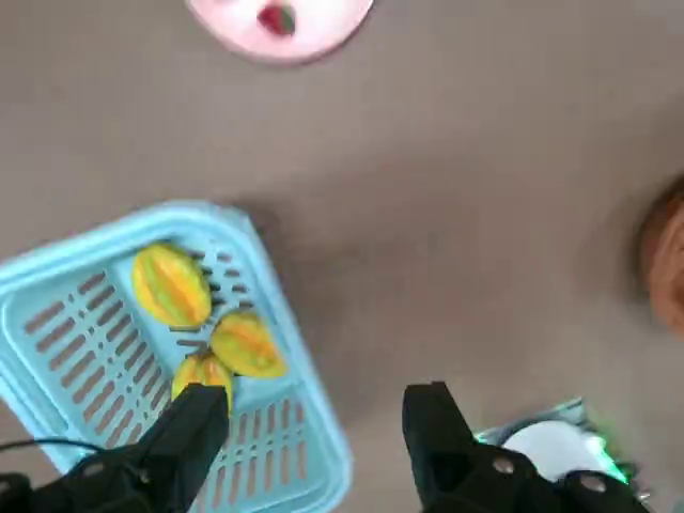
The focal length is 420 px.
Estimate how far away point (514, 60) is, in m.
0.442
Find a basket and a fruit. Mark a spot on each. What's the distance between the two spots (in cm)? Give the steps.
Basket: at (89, 363), depth ≈ 39.2 cm
Fruit: at (169, 283), depth ≈ 42.5 cm
Difference in the image plane ≈ 9.8 cm
Depth difference = 42.5 - 39.2 = 3.3 cm
Distance = √(difference in the image plane² + depth difference²) = √(9.8² + 3.3²) = 10.3 cm
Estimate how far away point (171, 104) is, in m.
0.425
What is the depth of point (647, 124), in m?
0.479
